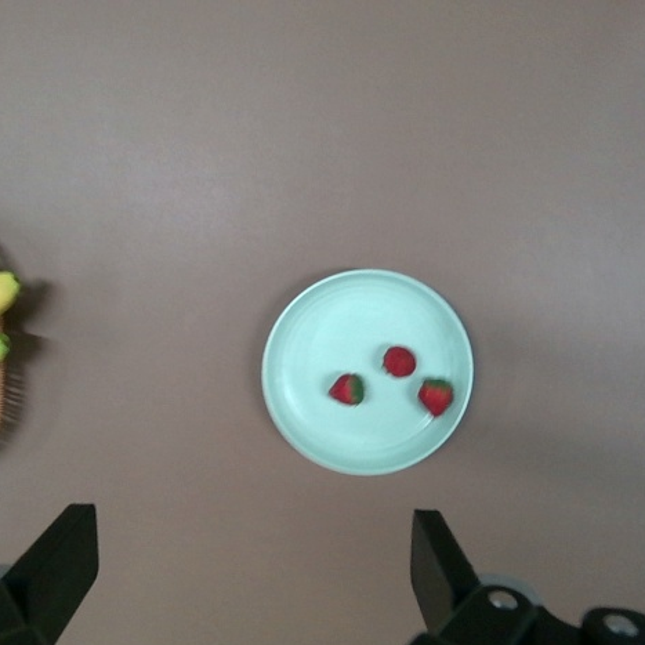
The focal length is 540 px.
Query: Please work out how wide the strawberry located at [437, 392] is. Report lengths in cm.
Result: roughly 3 cm
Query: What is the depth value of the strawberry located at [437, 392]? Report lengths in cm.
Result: roughly 49 cm
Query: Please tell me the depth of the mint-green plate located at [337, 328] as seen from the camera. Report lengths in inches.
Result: roughly 21 in
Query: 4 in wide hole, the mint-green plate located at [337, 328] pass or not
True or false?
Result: false
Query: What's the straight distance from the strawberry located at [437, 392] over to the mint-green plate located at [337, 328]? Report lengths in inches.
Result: roughly 4 in
